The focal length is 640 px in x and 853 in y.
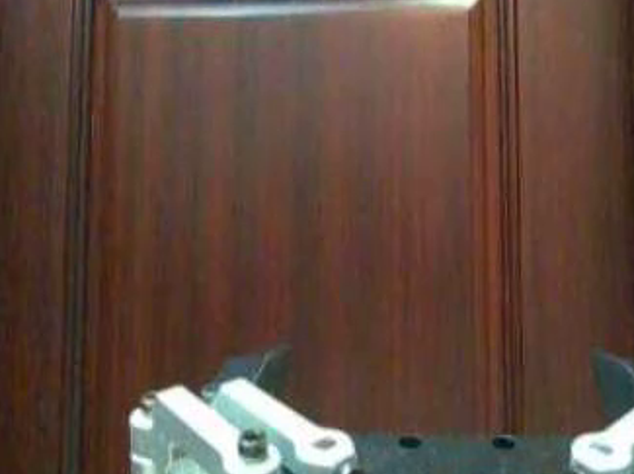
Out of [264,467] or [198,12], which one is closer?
[264,467]

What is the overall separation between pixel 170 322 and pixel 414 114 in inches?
11.28

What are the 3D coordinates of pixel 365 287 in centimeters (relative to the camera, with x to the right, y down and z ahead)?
(5.1, 3.6, 63.0)

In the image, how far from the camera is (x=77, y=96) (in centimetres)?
67.6

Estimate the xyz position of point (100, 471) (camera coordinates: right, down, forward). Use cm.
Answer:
(-20.4, 16.8, 67.1)

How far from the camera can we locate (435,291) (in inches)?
24.36

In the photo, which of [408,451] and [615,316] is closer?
[408,451]

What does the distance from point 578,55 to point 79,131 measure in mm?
506

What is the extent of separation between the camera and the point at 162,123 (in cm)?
66.4

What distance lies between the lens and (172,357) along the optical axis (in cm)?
66.1

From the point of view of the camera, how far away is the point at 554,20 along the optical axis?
0.599 metres

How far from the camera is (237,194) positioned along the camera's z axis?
652 mm

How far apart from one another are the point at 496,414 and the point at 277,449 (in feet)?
1.661

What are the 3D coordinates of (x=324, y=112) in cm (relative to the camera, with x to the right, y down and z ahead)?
(1.0, -9.5, 63.8)

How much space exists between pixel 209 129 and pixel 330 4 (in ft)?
0.507

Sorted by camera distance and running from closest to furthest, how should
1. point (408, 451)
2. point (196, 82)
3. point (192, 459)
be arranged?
point (408, 451)
point (192, 459)
point (196, 82)

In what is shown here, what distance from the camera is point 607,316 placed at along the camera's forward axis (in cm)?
58.8

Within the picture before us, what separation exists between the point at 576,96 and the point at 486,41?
0.323ft

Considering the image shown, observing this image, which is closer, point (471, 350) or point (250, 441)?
point (250, 441)

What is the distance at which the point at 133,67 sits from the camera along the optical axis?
2.194 ft

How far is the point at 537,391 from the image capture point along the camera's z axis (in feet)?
1.969

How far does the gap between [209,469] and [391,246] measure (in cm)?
48.6

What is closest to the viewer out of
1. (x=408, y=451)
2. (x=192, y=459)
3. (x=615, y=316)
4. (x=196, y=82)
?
(x=408, y=451)
